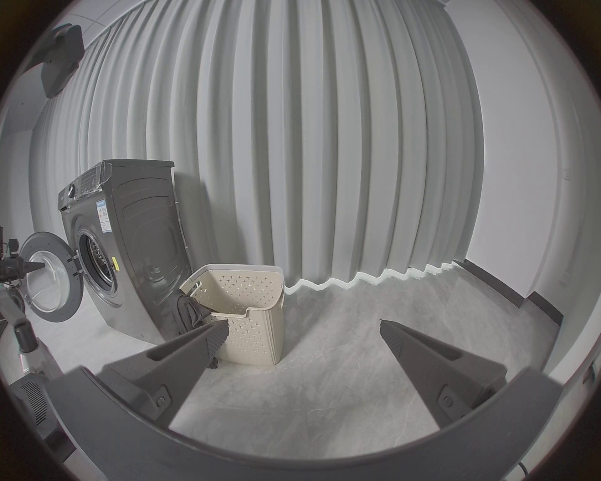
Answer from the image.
Work out which of the dark garment near (188, 313) and pixel (320, 213) is closer to the camera. dark garment near (188, 313)
Guess how far the beige laundry basket near (257, 332) is from the lens. In cm, please. A rough figure will do. 49
Relative to the camera, is pixel (347, 102) nearer than pixel (400, 211)? yes
So how far is the beige laundry basket near (257, 332) from the dark garment near (188, 313) (cm)? A rough figure will do. 23
If I drew a straight line from pixel (281, 146) to pixel (320, 213), how long would it be (cm)? A rough figure will do. 43
What depth would a depth sensor at the camera report for pixel (187, 265) (cm)? A rough figure will do. 80
I'd like the distance from the camera to pixel (281, 146). In cm, please. A rough figure will do. 79
